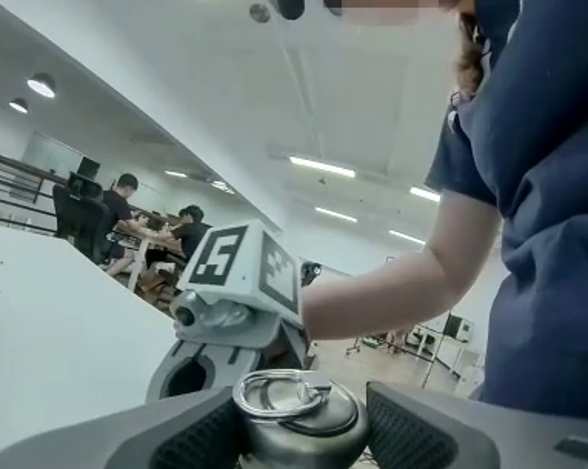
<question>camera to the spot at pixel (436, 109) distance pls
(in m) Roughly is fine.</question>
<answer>Maybe 2.99 meters.</answer>
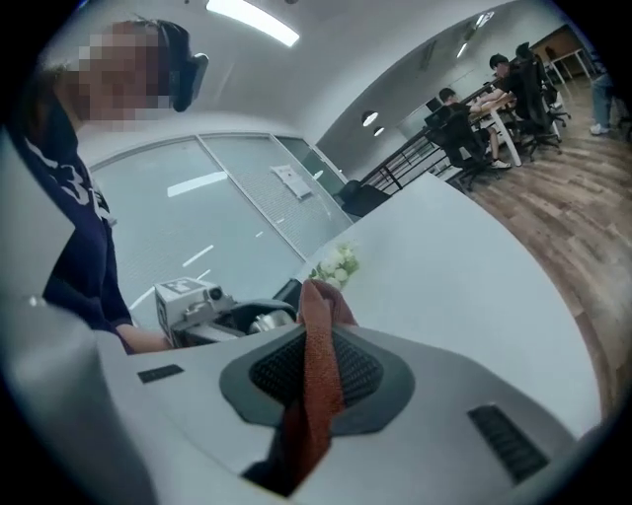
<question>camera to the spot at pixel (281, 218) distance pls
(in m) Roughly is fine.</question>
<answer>Maybe 1.29 meters.</answer>
